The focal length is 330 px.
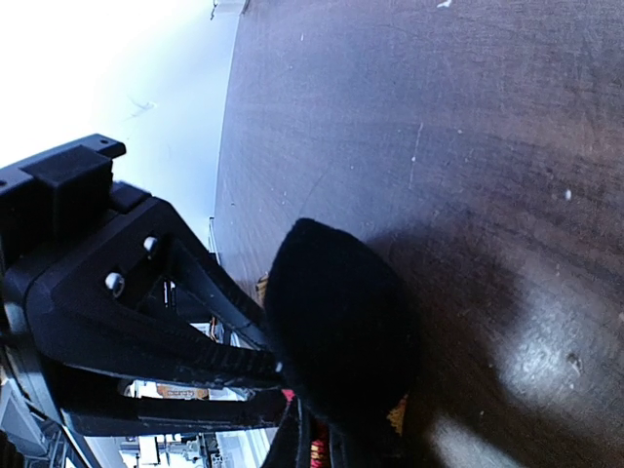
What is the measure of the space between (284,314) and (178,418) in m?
0.06

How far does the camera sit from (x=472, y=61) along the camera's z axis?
0.06 metres

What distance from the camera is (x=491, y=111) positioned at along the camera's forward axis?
61 mm

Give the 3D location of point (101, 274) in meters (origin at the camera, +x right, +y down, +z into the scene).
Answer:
(-0.054, 0.011, 0.071)

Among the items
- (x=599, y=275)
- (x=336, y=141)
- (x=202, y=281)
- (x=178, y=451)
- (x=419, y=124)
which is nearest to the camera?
(x=599, y=275)

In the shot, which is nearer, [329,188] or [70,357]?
[70,357]

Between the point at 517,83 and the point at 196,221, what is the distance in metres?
0.64

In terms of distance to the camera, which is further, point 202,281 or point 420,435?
point 202,281

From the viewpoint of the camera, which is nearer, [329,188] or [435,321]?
[435,321]

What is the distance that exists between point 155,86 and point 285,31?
0.41 meters

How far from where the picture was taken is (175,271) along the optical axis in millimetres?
109

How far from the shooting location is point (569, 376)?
0.141ft

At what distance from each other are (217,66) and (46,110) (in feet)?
1.09

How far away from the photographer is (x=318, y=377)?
0.07 m

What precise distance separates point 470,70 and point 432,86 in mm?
14

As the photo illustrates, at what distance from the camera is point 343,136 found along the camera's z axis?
12.4cm

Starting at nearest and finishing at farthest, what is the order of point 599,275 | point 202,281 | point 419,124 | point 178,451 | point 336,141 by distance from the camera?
point 599,275
point 419,124
point 202,281
point 336,141
point 178,451

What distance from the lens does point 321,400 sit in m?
0.06

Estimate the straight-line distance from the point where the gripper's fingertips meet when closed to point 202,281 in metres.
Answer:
0.06

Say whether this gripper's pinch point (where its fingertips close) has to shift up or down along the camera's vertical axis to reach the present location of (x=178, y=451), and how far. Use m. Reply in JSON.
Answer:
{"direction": "down", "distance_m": 1.972}

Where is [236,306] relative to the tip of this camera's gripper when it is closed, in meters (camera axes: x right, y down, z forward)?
(-0.028, -0.030, 0.011)

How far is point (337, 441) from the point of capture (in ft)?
0.23

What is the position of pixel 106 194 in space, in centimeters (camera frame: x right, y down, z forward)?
(-7.0, -1.2, 9.5)

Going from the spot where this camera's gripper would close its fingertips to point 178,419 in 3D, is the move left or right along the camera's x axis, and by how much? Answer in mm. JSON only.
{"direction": "left", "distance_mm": 47}

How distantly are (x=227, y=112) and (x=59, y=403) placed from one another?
0.45 m

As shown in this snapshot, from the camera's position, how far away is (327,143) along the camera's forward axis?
138 millimetres

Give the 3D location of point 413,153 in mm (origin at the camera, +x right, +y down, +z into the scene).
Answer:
(27, -21, 86)
